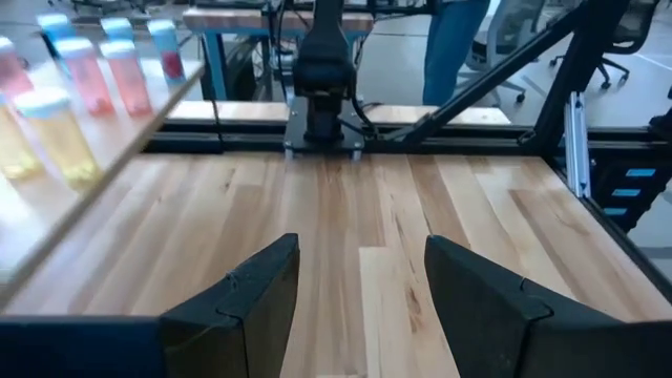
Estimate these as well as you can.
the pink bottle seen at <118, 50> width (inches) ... 1.0
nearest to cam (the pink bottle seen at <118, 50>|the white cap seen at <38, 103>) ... white cap
